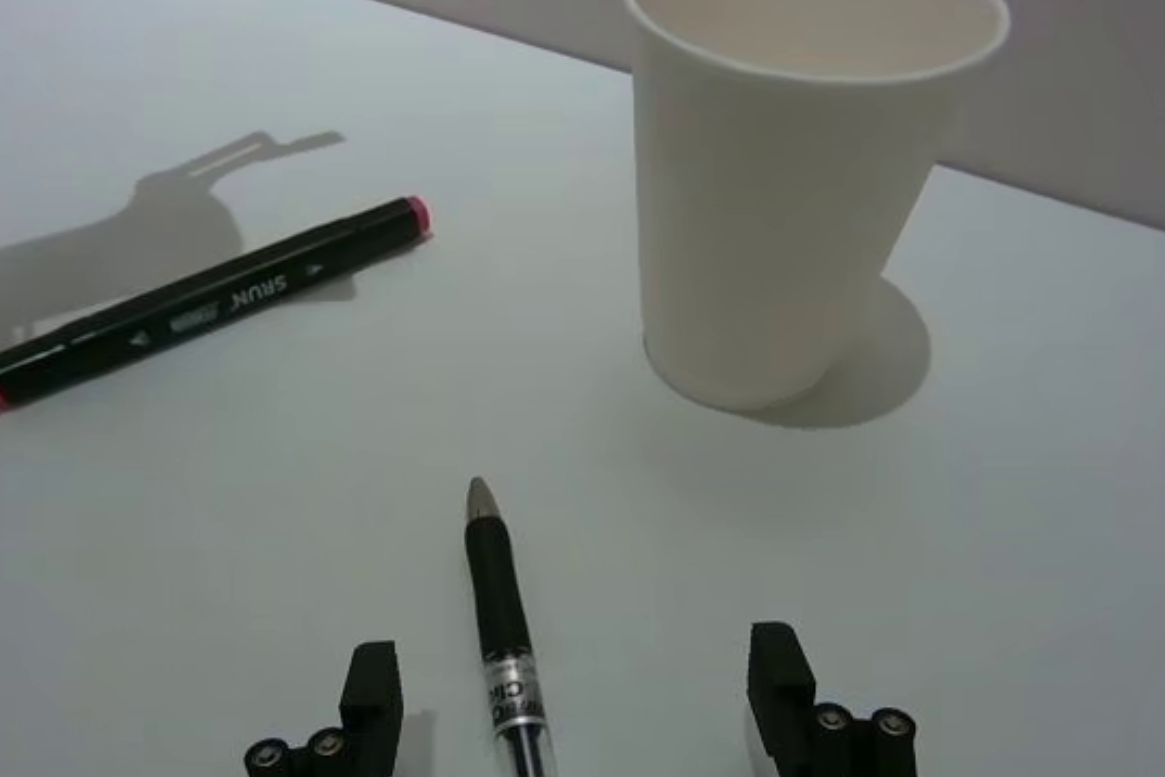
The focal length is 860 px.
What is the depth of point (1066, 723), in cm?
20.9
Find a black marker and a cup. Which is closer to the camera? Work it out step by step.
Black marker: pixel (209, 300), depth ≈ 28.3 cm
Cup: pixel (749, 220), depth ≈ 20.7 cm
Compare the depths: 20.7 < 28.3
Closer: cup
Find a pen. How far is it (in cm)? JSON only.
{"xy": [504, 639], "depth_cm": 20.5}
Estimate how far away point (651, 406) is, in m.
0.28
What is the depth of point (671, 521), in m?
0.25
